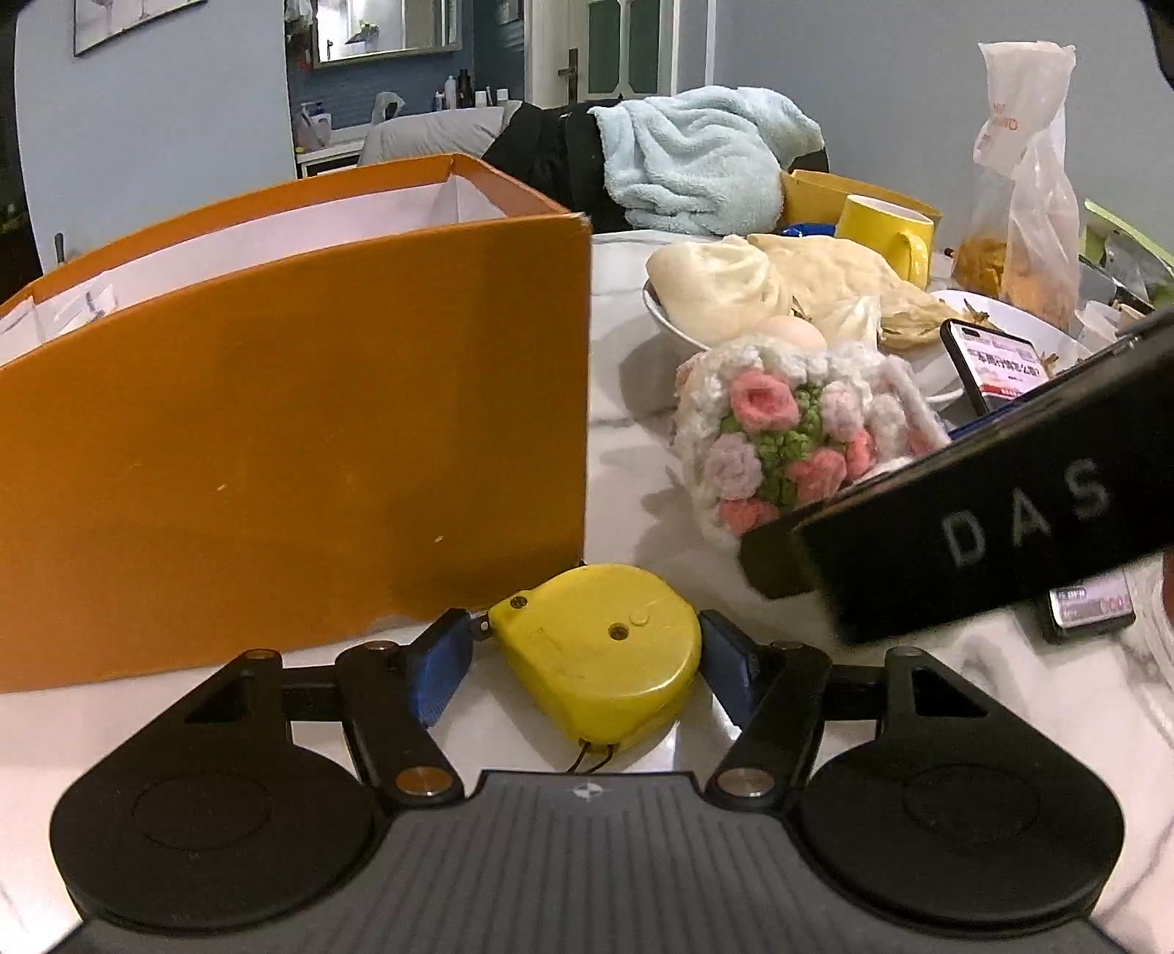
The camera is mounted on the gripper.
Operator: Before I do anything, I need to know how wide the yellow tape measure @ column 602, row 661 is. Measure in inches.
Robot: Around 1.9 inches across.
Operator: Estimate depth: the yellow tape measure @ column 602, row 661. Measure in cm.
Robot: I'd estimate 13.1 centimeters.
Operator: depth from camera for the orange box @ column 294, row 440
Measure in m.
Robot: It's about 0.111 meters away.
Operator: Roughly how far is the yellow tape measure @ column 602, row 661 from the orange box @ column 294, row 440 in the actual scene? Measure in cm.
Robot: About 9.0 centimeters.
